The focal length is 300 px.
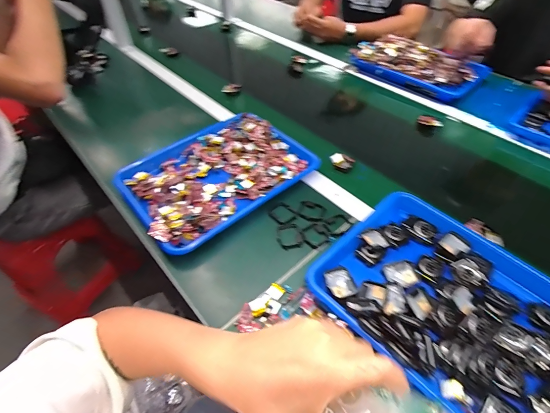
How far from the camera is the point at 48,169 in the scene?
1036 millimetres

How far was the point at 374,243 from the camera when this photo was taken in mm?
452

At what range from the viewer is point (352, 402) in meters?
0.20

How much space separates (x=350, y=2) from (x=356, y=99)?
430 millimetres

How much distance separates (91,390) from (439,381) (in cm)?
35.7

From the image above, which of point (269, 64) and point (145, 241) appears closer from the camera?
point (145, 241)

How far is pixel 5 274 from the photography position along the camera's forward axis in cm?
100.2

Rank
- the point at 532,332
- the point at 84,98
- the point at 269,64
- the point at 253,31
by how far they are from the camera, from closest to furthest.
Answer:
the point at 532,332 < the point at 84,98 < the point at 253,31 < the point at 269,64

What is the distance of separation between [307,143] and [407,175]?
2.033 ft

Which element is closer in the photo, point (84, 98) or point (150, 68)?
point (84, 98)

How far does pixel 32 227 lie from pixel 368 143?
158.3cm

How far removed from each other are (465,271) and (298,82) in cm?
142.4

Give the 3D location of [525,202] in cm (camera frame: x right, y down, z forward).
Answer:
(81.8, -1.4, 99.0)

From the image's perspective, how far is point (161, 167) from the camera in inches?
24.68

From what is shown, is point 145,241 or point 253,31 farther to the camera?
point 253,31

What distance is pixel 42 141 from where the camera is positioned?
1.02m

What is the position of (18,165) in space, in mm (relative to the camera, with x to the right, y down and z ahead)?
(-786, -125, 928)

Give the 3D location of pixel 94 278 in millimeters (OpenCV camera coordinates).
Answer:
(-778, 310, 1304)

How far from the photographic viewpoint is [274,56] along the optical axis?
1.51 metres

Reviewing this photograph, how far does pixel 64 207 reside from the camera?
0.98m

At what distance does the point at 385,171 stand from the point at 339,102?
481 millimetres

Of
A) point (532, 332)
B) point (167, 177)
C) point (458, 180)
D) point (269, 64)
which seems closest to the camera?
point (532, 332)

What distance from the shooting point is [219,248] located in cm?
50.1
